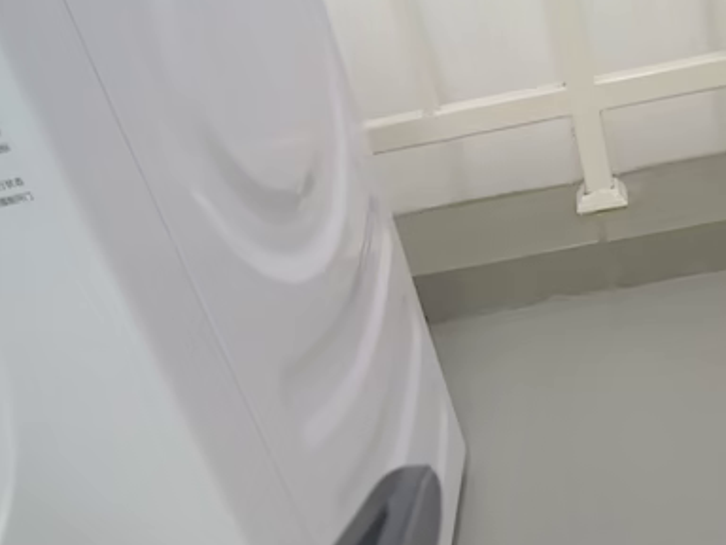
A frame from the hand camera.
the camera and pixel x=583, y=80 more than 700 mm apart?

Yep.

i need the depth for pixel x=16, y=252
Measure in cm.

43.4 cm.

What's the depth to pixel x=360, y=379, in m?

0.685 m.

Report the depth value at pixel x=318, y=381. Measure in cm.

61.3 cm.

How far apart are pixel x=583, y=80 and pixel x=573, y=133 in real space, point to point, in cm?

12.7 cm.

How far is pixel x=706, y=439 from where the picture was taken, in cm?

86.6 cm.

